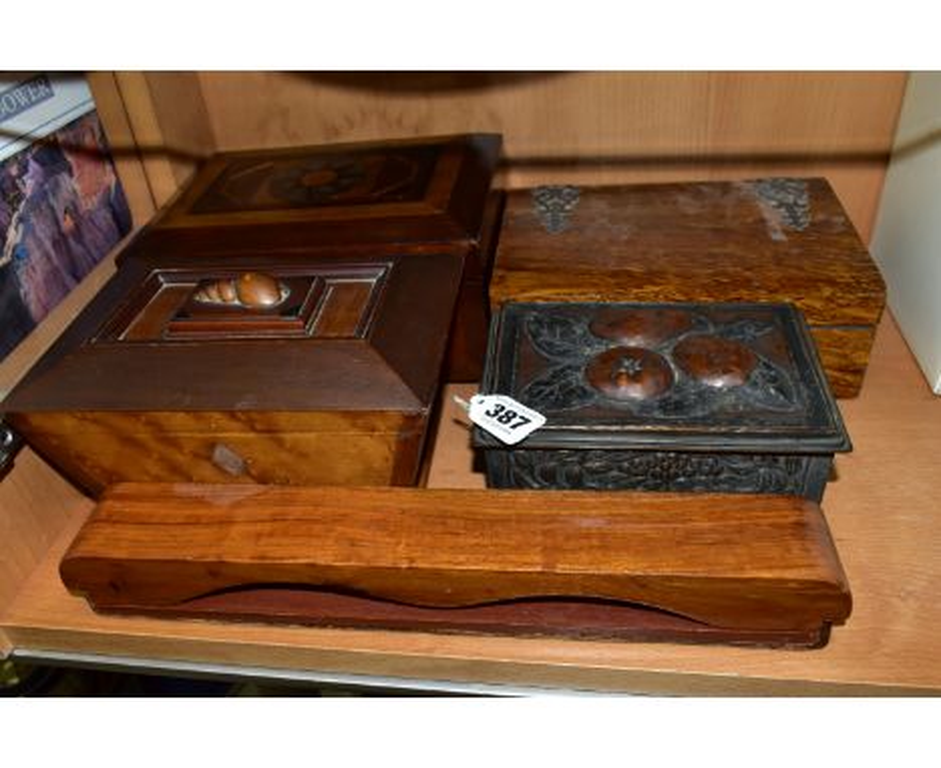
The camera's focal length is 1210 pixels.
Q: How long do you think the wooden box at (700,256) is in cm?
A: 24.9cm
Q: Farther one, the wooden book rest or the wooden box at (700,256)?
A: the wooden box
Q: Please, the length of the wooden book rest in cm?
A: 41.7cm
